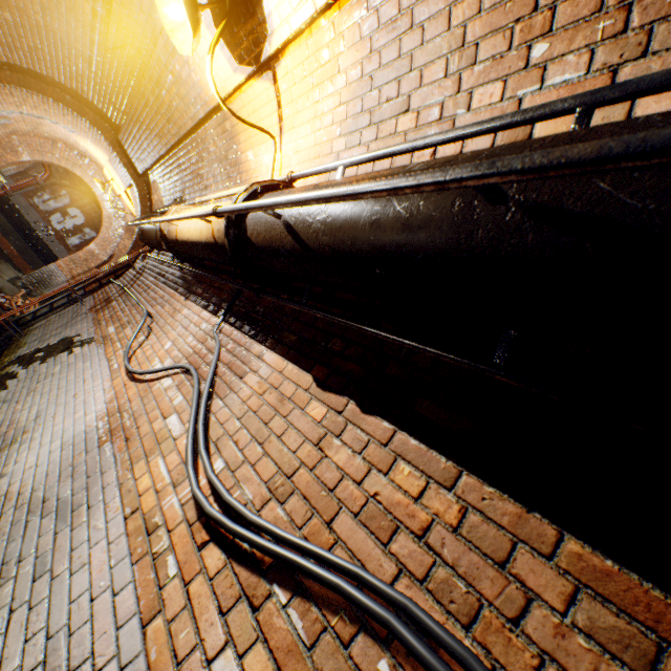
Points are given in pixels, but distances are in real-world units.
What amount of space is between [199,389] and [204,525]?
105 cm

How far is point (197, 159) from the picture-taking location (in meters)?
4.82

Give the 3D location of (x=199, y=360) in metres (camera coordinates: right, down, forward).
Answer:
(-1.15, 0.21, 2.85)

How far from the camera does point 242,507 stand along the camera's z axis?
142 centimetres

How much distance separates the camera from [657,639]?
0.73 meters

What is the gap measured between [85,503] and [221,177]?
372 cm

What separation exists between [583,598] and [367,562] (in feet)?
1.98

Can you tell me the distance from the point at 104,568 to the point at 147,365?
203 cm

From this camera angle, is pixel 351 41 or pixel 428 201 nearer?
pixel 428 201

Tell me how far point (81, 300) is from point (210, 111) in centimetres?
544

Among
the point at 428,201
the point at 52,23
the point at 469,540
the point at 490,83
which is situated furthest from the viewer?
the point at 52,23

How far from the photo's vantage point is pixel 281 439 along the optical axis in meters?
1.73

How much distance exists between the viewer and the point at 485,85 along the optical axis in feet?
4.87

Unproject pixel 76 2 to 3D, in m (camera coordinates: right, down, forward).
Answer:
(-3.20, -4.11, 4.14)

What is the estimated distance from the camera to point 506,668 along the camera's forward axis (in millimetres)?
821

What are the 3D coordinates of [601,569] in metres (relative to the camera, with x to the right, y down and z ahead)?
(0.67, 0.59, 0.84)

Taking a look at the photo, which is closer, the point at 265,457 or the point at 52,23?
the point at 265,457

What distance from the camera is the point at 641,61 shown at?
108 centimetres

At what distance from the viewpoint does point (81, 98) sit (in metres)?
6.96

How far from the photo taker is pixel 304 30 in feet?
7.47

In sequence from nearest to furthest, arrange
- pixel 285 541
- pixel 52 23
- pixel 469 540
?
pixel 469 540 < pixel 285 541 < pixel 52 23

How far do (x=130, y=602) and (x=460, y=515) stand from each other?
1383mm

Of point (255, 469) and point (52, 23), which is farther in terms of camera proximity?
point (52, 23)
